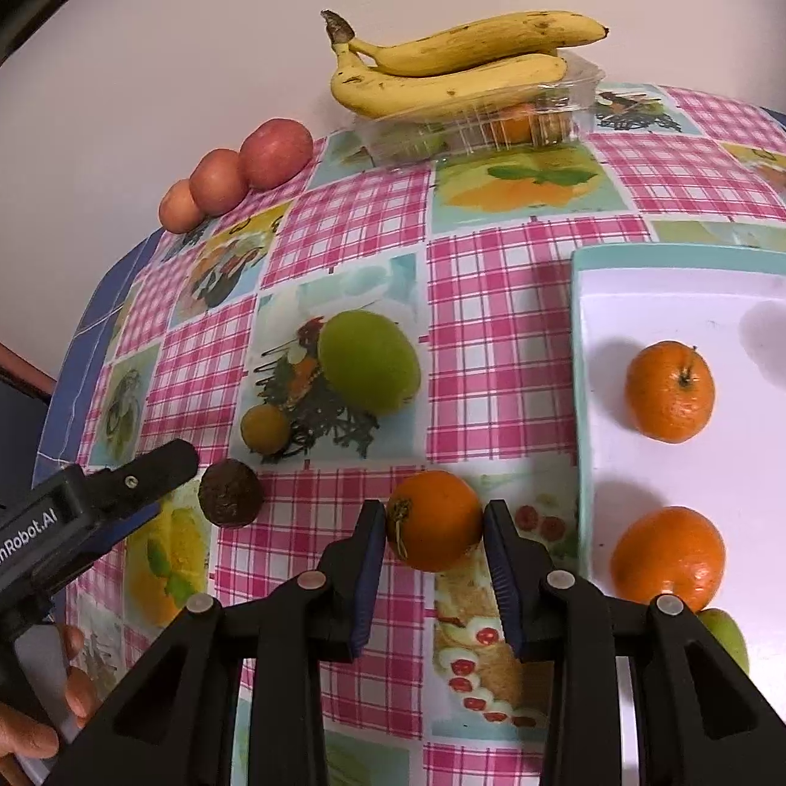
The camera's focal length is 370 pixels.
**Question:** In the real world, how wide is the green fruit @ 370,364?
**Answer:** 1.5 inches

**Question:** Camera-to-green fruit @ 370,364 range?
**Answer:** 5.6 inches

**Question:** I want to know how far the green fruit @ 370,364 is from the orange @ 672,549.
**Answer:** 4.9 inches

**Question:** Give me the range from the camera to the orange @ 672,549.
**Answer:** 3.3 inches

